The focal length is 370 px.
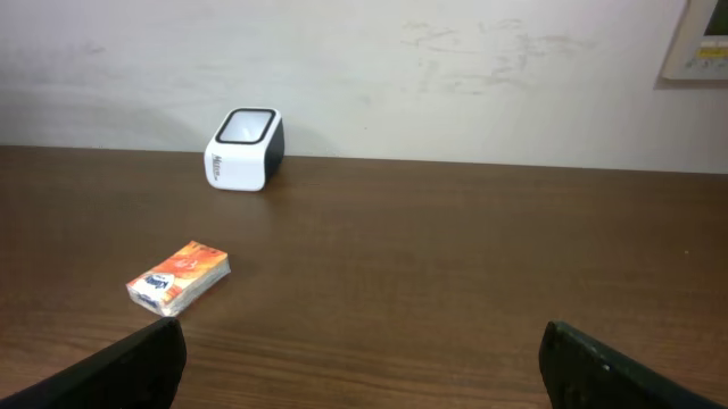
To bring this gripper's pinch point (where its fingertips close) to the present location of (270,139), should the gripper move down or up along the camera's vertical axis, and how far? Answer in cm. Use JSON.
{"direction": "up", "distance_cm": 12.6}

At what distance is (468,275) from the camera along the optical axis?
369mm

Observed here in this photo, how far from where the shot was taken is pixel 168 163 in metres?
0.631

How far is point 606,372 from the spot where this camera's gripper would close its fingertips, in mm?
53

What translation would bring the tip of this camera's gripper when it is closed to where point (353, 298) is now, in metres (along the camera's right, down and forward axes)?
(-0.007, 0.053, 0.247)

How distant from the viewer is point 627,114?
54.9cm

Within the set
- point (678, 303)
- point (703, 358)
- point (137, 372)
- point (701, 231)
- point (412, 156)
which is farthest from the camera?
point (412, 156)

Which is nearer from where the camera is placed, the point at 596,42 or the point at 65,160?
the point at 596,42

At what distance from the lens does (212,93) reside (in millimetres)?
617

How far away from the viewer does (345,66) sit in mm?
569

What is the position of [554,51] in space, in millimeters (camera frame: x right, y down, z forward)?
(276, -216, 522)

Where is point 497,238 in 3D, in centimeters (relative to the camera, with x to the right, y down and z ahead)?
(15.8, 4.0, 42.6)

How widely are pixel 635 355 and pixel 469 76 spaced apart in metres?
0.412

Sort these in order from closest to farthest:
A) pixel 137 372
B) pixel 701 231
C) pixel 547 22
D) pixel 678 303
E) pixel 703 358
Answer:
pixel 137 372 < pixel 703 358 < pixel 678 303 < pixel 701 231 < pixel 547 22

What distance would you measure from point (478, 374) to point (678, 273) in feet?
0.853

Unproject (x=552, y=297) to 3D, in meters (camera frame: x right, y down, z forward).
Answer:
(0.178, 0.087, 0.341)

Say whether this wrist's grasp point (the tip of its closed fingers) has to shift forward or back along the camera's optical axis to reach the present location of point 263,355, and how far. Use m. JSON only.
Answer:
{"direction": "forward", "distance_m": 0.194}

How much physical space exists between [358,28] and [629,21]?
1.207 ft

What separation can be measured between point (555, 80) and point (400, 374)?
483mm

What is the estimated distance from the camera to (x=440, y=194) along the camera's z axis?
52.0 centimetres

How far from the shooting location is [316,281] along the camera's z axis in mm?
363

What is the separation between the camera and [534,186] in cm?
53.9

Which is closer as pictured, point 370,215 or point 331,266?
point 331,266

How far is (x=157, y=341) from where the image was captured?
83 mm

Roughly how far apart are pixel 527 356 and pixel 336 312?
0.519 feet

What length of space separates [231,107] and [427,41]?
1.103 feet

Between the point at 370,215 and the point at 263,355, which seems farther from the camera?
the point at 370,215
